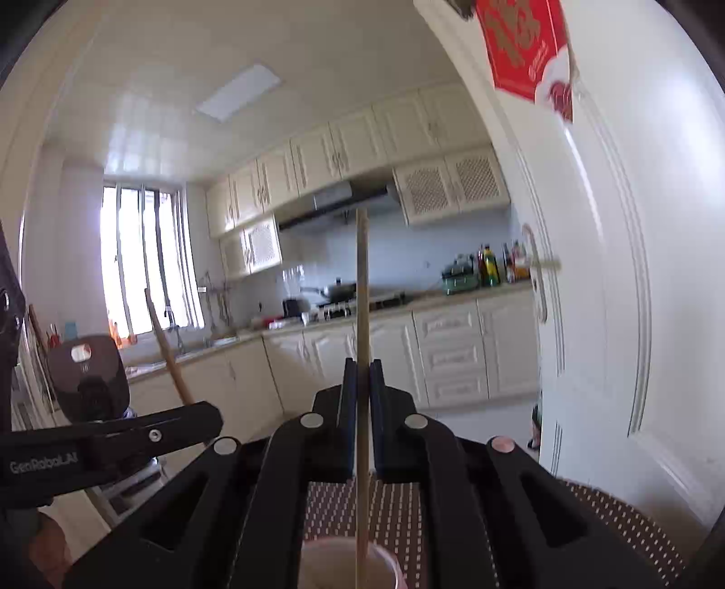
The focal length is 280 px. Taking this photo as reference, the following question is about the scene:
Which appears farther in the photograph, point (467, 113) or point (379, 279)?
point (379, 279)

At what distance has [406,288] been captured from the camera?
81.02 inches

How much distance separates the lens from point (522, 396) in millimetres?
1405

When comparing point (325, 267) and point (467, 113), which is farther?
point (325, 267)

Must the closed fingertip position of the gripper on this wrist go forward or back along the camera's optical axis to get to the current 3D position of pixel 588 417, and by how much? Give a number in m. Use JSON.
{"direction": "forward", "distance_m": 0.231}

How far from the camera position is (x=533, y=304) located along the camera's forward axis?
132.4 centimetres

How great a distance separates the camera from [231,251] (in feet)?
7.601

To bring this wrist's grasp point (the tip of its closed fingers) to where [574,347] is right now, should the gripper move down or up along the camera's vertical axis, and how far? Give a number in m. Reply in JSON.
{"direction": "down", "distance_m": 0.061}

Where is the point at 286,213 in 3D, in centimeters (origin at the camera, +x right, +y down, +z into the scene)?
(-61.0, -66.8, 210.6)

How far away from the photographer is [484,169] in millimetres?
1557

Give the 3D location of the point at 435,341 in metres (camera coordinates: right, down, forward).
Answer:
(0.409, 0.249, 1.553)

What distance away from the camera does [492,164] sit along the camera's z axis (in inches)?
60.32

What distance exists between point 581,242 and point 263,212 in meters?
2.107

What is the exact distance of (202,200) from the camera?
86.50 inches

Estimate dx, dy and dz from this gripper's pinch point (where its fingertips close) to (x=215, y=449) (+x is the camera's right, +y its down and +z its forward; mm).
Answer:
(-43, 6, -66)

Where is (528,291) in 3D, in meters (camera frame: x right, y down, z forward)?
(0.889, -0.032, 1.330)

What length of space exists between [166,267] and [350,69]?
198.6 cm

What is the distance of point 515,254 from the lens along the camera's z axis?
1447 mm

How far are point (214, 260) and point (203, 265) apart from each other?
135 mm

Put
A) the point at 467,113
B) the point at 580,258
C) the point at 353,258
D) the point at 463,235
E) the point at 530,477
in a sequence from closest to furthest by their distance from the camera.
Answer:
the point at 530,477 → the point at 580,258 → the point at 467,113 → the point at 463,235 → the point at 353,258

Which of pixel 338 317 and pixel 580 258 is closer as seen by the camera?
pixel 580 258

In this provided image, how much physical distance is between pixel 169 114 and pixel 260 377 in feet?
6.211

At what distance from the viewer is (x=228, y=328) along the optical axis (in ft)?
7.574

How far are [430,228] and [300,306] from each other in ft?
4.077

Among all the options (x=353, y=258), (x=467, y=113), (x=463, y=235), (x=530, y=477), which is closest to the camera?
(x=530, y=477)

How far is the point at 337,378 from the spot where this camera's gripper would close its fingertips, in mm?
1761

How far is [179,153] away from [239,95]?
72.5 cm
